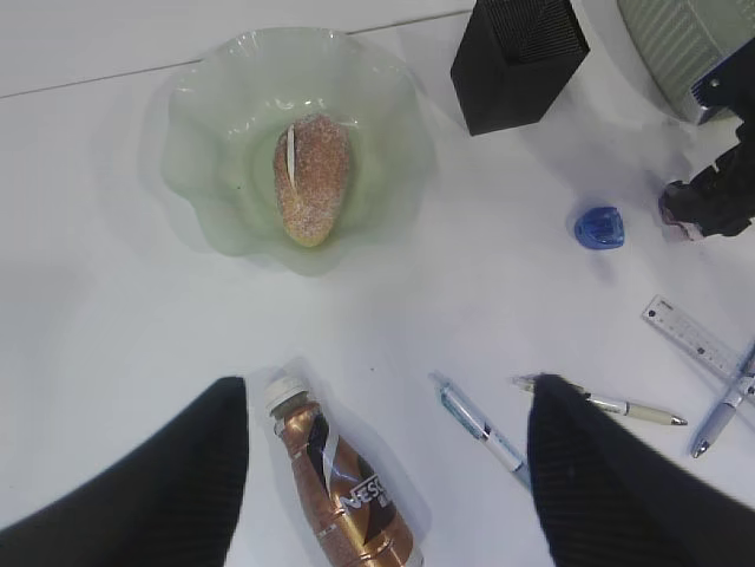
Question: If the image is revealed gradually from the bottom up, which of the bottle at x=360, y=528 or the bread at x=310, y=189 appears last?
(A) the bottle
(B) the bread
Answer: (B) the bread

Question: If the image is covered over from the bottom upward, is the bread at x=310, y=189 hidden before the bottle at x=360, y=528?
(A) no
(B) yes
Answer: (A) no

